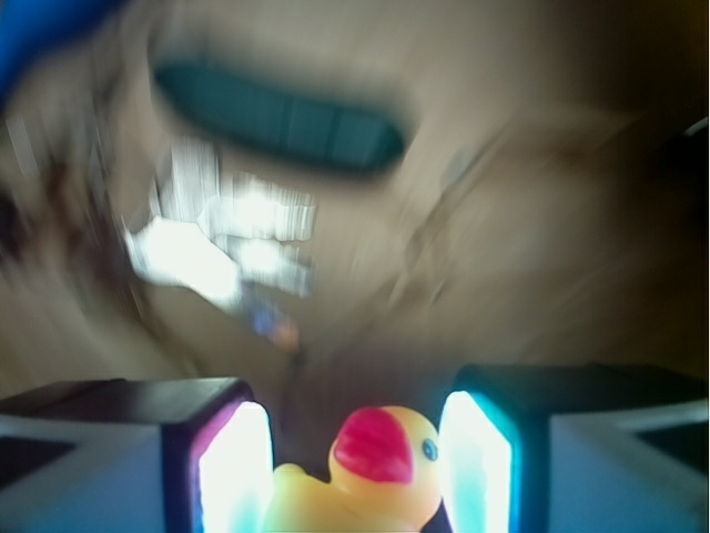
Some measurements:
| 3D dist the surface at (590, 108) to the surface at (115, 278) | 6 inches |
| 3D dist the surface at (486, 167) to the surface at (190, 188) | 4 inches |
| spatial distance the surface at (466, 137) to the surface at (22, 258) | 6 inches |
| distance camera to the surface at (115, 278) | 5 inches |
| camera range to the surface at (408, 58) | 4 inches |
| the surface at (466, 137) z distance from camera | 5 inches |
